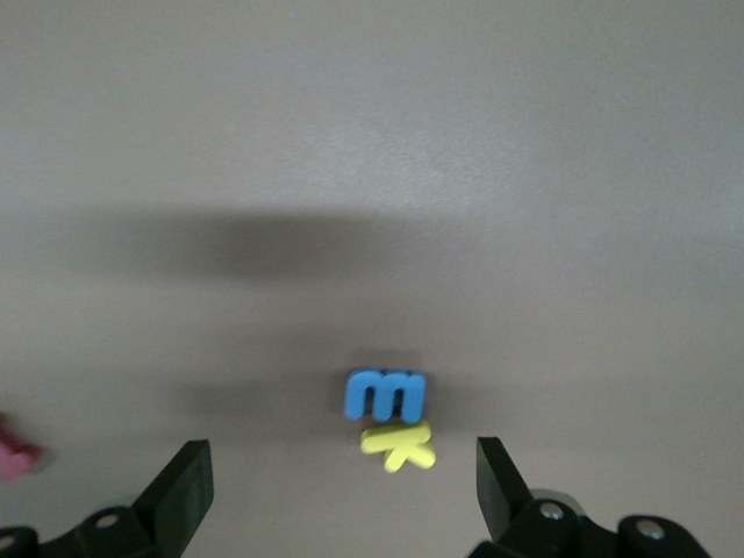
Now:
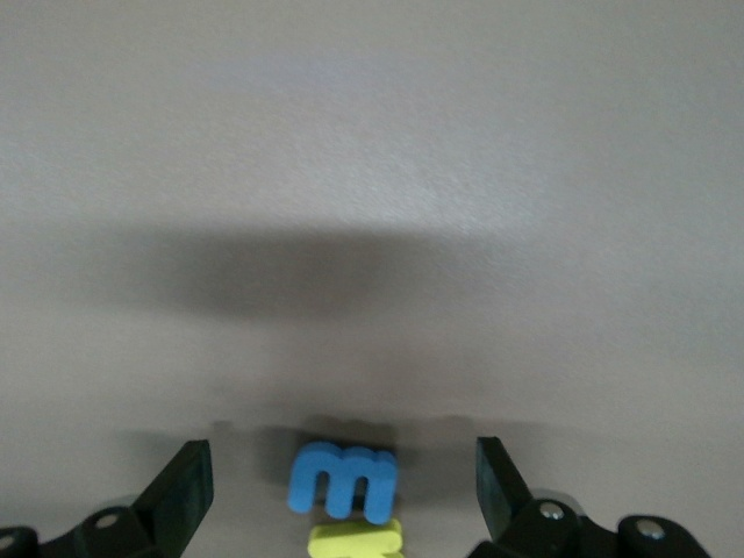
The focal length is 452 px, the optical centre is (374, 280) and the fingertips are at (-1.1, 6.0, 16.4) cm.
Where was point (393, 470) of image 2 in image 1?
[422, 382]
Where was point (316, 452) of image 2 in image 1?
[364, 373]
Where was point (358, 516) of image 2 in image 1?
[397, 420]
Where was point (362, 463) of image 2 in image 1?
[398, 378]
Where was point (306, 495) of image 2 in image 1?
[358, 405]
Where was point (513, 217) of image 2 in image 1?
[501, 189]
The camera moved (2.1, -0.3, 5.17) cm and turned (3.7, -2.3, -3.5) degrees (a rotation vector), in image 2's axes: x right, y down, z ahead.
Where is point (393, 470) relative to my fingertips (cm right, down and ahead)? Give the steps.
Match in image 1: (422, 382)
Lens distortion: small
Without the rotation = (422, 382) rotated by (-3.7, 2.3, 3.5) degrees = (434, 417)
Disparity in y = 417 - 470 = -53 px
Pixels from centre = 417 - 280 = 137 px
Depth = (focal length * move down - pixels from centre * move ahead) / disparity = (452 * (-0.3) - 137 * 5.17) / (-53) = (-135.6 - 708.29) / (-53) = -843.89 / (-53) = 15.9 cm
Right of the camera = (x - centre x) * depth / focal length = (393 - 374) * 15.9 / 452 = 0.7 cm
Down from the camera = (y - centre y) * depth / focal length = (470 - 280) * 15.9 / 452 = 6.7 cm
From the fingertips = (right, down, depth) - fingertips = (0.7, 6.7, 15.9) - (-1.1, 6.0, 16.4) = (1.8, 0.7, -0.5) cm
Would the fingertips close on that exact spot? yes
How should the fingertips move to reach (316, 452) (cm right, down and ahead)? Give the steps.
Match in image 1: (364, 373)
Lens distortion: small
Without the rotation = (364, 373) rotated by (-3.7, 2.3, 3.5) degrees = (375, 404)
Disparity in x = 375 - 316 = 59 px
Pixels from centre = 375 - 374 = 1 px
Depth = (focal length * move right - pixels from centre * move ahead) / disparity = (452 * 2.1 - 1 * 5.17) / 59 = (949.2 - 5.17) / 59 = 944.03 / 59 = 16.0 cm
Right of the camera = (x - centre x) * depth / focal length = (316 - 374) * 16.0 / 452 = -2.1 cm
Down from the camera = (y - centre y) * depth / focal length = (452 - 280) * 16.0 / 452 = 6.1 cm
From the fingertips = (right, down, depth) - fingertips = (-2.1, 6.1, 16.0) - (-1.1, 6.0, 16.4) = (-1.0, 0.1, -0.4) cm
Would the fingertips close on that exact spot? yes
